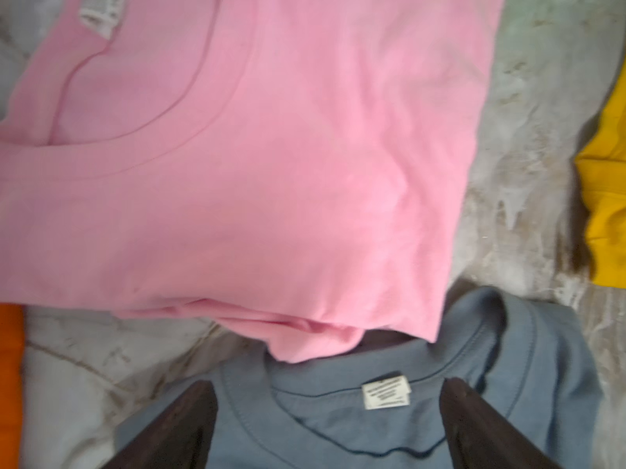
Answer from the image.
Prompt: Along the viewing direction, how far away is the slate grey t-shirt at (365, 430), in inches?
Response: 6.1 inches

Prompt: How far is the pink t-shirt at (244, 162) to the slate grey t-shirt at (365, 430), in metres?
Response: 0.164 metres

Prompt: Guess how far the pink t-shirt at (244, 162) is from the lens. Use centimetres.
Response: 14.8 centimetres

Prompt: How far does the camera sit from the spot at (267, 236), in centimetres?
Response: 15.0 centimetres

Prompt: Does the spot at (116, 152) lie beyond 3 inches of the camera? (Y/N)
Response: Y

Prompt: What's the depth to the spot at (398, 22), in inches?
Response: 5.7 inches

